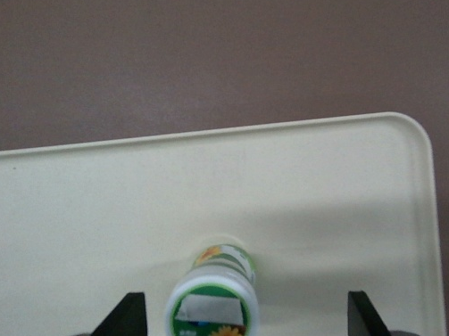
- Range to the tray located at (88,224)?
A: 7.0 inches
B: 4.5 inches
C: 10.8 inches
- C
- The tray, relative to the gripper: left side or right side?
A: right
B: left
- B
